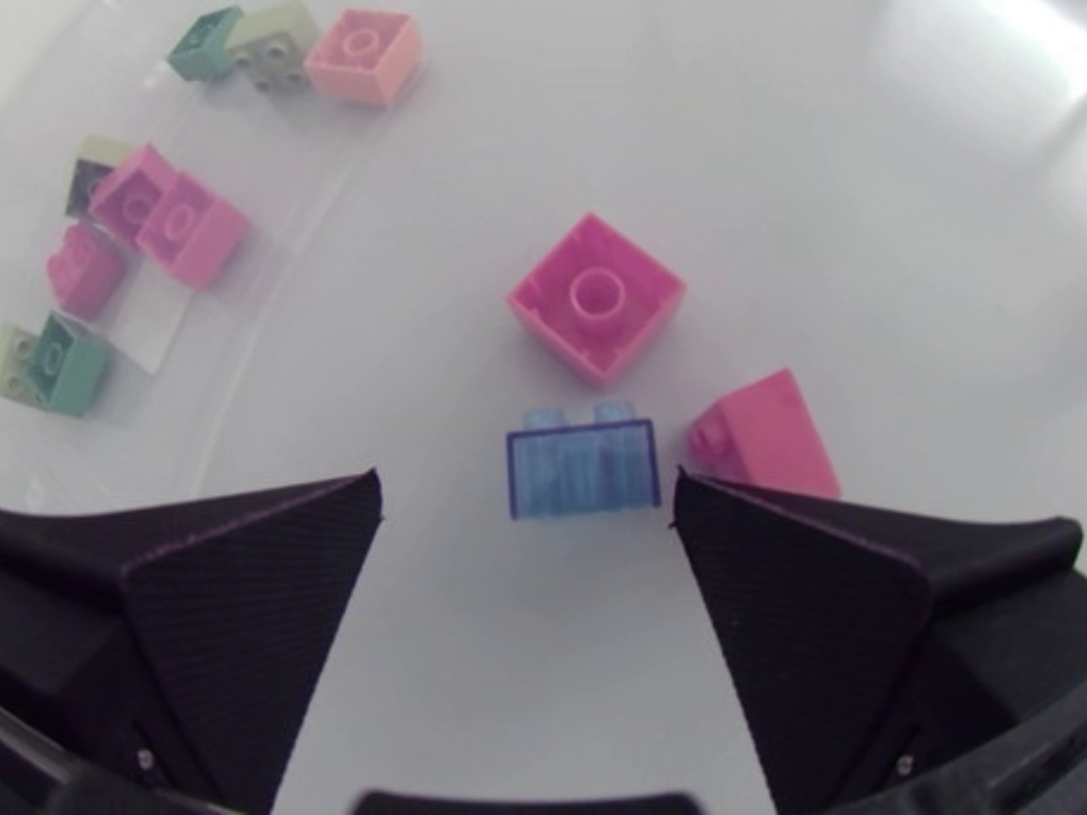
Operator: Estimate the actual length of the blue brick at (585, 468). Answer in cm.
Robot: 3.1 centimeters.
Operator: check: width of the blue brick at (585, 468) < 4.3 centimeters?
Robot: Yes.
